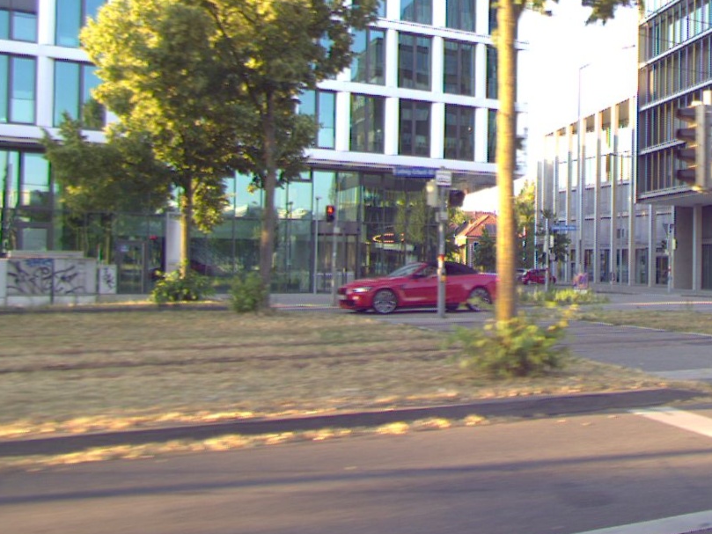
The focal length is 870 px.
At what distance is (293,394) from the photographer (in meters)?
7.58

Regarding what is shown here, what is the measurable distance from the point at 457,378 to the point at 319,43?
40.8 feet

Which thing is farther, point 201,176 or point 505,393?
point 201,176

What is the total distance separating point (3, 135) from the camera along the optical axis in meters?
41.7

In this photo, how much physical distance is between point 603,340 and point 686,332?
2232mm

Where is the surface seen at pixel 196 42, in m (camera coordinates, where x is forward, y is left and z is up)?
(17.37, 2.97, 4.15)

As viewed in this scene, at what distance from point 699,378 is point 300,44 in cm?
1200

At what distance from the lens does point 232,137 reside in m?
30.6

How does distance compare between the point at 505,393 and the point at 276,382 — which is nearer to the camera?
the point at 505,393

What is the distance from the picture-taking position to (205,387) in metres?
8.15

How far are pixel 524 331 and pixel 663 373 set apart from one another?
1.55 m

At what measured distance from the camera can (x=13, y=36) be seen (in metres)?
39.7

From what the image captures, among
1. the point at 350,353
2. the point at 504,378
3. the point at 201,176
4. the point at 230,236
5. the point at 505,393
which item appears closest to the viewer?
the point at 505,393

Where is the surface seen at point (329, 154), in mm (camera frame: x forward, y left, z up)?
(44523, 1189, 5448)

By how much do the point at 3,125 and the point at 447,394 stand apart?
36282mm

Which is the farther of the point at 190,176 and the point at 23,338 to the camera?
the point at 190,176

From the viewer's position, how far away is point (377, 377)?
858 cm

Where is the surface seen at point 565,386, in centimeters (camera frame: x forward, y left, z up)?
(790, -195, -107)

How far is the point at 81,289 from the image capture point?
2846cm

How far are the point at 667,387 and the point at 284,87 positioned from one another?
1453 cm

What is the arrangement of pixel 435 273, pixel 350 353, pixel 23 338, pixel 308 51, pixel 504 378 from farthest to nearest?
pixel 435 273 > pixel 308 51 > pixel 23 338 > pixel 350 353 > pixel 504 378

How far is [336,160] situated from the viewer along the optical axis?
4646cm

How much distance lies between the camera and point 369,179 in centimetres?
4751
